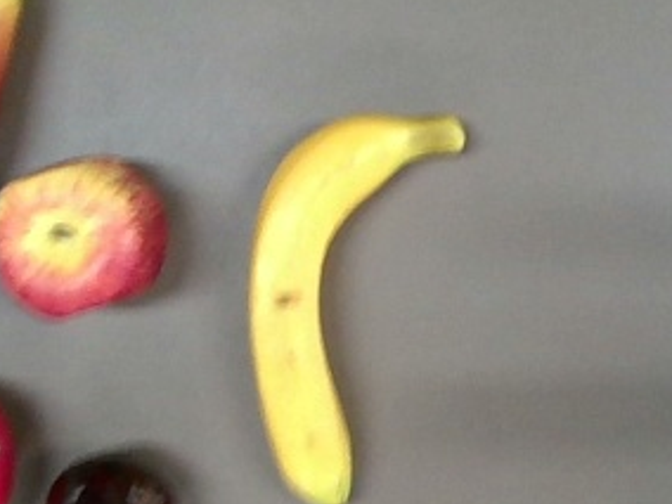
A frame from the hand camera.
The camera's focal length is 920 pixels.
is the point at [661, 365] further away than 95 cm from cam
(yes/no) No.
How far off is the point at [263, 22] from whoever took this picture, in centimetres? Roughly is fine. 44 cm.
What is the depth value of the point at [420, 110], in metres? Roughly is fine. 0.44 m.
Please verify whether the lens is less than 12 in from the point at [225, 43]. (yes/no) No.
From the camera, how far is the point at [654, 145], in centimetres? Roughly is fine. 43 cm.
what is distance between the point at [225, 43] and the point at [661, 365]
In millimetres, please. 259 mm.
